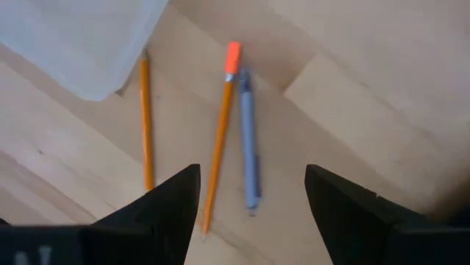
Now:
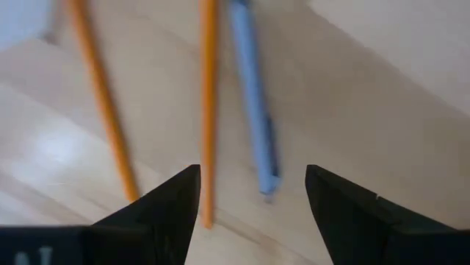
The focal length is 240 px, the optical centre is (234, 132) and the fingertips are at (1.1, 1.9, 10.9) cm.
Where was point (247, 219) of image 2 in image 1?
[234, 229]
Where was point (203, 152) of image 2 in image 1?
[210, 176]
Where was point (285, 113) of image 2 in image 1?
[268, 155]
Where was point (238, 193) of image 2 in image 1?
[230, 208]
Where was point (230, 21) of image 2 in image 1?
[239, 98]
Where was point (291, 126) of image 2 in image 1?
[271, 164]
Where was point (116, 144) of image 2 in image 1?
[147, 166]
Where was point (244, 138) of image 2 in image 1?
[239, 169]
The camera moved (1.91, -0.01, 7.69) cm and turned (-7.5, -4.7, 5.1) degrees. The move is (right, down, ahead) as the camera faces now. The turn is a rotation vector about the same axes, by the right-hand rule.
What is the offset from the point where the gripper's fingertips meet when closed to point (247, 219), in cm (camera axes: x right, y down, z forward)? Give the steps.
Same point in image 1: (234, 229)
Lens distortion: small
Without the rotation = (234, 229) rotated by (7.5, 4.7, -5.1) degrees = (260, 193)
Parallax in y = 193 - 219 = -26 px
Pixels from centre = 193 - 132 = 61 px
Depth = (focal length * move down - pixels from centre * move ahead) / parallax = (240 * (-0.01) - 61 * 7.69) / (-26) = (-2.4 - 469.09) / (-26) = -471.49 / (-26) = 18.1 cm
Right of the camera = (x - centre x) * depth / focal length = (247 - 234) * 18.1 / 240 = 1.0 cm
Down from the camera = (y - centre y) * depth / focal length = (219 - 132) * 18.1 / 240 = 6.6 cm
Offset = (right, down, depth) - fingertips = (1.0, 6.6, 18.1) - (1.1, 1.9, 10.9) = (-0.1, 4.7, 7.2) cm
Would closing now pinch that exact spot? no
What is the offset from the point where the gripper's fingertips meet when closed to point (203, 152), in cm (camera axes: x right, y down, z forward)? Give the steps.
Same point in image 1: (210, 176)
Lens distortion: small
Without the rotation = (210, 176) rotated by (7.5, 4.7, -5.1) degrees = (233, 145)
Parallax in x = 233 - 203 = 30 px
Pixels from centre = 233 - 234 = -1 px
Depth = (focal length * move right - pixels from centre * move ahead) / parallax = (240 * 1.91 - (-1) * 7.69) / 30 = (458.4 - (-7.69)) / 30 = 466.09 / 30 = 15.5 cm
Right of the camera = (x - centre x) * depth / focal length = (203 - 234) * 15.5 / 240 = -2.0 cm
Down from the camera = (y - centre y) * depth / focal length = (152 - 132) * 15.5 / 240 = 1.3 cm
Offset = (right, down, depth) - fingertips = (-2.0, 1.3, 15.5) - (1.1, 1.9, 10.9) = (-3.1, -0.6, 4.6) cm
Would closing now pinch that exact spot? no
